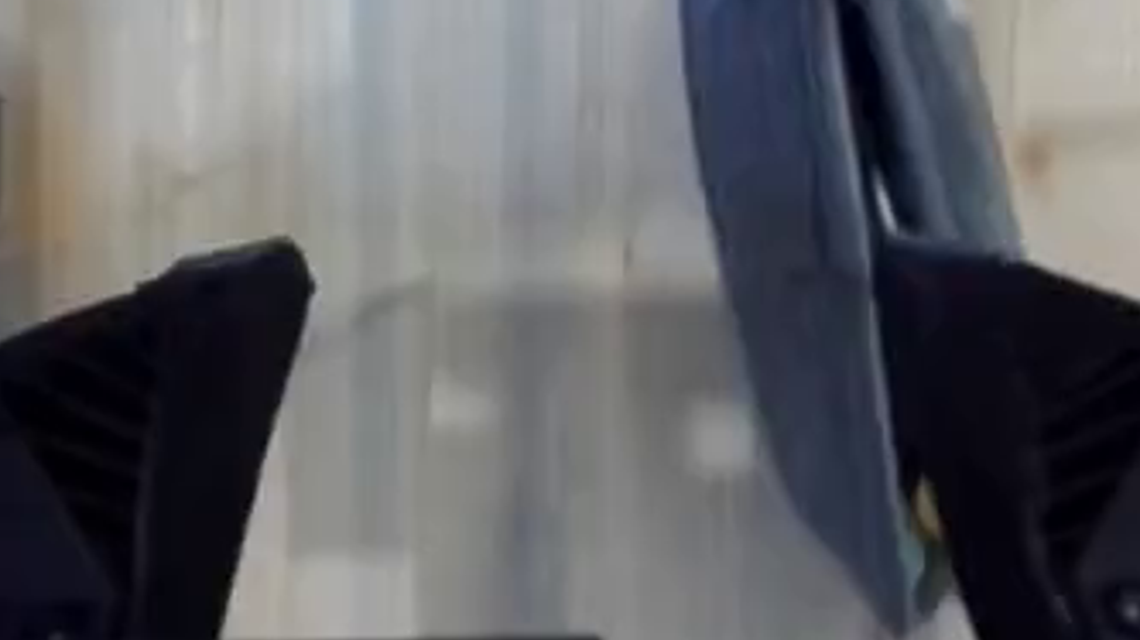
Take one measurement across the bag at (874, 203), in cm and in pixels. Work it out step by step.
True size ~ 8.2 cm
Edges: (716, 242), (999, 174)
Size in pixels = sqrt((999 - 716)**2 + (242 - 174)**2) = 291 px
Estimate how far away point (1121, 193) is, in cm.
39.0
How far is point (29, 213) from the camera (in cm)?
38.7
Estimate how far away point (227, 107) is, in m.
0.388
